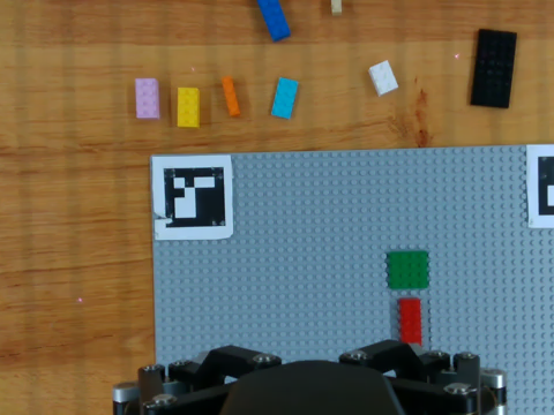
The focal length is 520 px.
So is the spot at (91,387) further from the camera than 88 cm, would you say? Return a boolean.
false

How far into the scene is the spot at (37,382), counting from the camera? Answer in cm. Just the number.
45.6

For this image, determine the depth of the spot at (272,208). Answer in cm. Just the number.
44.4

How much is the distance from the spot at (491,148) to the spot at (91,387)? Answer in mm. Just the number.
396

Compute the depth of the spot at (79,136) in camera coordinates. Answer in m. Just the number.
0.454

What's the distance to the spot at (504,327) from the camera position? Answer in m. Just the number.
0.434

